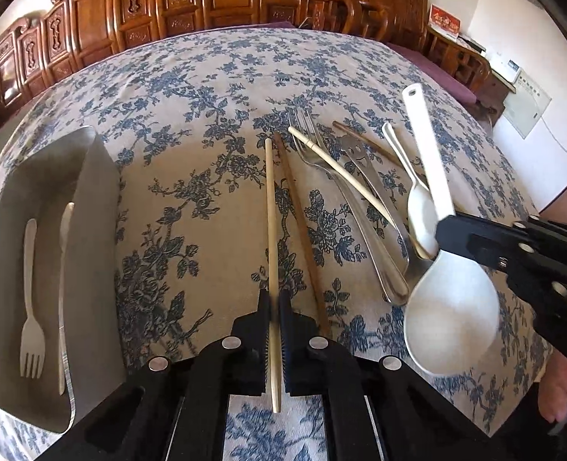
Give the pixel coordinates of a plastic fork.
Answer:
(31, 315)

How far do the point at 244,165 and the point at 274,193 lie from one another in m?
0.04

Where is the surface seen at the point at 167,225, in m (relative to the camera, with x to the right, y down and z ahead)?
(-0.081, -0.004, 0.151)

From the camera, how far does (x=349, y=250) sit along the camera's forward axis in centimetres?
15.4

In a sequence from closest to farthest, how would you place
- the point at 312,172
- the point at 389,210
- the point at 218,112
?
the point at 389,210 < the point at 312,172 < the point at 218,112

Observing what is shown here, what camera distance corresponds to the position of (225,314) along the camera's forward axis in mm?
127

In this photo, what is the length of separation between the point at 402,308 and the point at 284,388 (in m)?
0.09

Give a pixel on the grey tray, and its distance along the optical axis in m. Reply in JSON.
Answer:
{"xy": [98, 245], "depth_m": 0.114}

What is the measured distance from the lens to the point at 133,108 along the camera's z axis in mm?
221

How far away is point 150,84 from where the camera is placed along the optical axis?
25.4 cm

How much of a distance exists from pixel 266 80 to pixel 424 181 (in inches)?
8.82

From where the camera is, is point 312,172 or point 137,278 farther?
point 312,172

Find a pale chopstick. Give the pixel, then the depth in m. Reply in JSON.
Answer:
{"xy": [271, 214], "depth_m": 0.156}

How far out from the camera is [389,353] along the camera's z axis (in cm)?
12.3

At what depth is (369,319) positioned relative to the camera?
0.13 meters

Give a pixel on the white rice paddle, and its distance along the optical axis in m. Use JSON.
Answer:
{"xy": [451, 315], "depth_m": 0.097}

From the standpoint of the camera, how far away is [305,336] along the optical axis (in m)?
0.08

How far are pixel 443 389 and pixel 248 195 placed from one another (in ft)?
0.67

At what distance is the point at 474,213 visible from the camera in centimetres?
18.9

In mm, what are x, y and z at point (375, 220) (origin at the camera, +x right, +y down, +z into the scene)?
(70, -8, 169)

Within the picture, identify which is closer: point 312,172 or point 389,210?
point 389,210
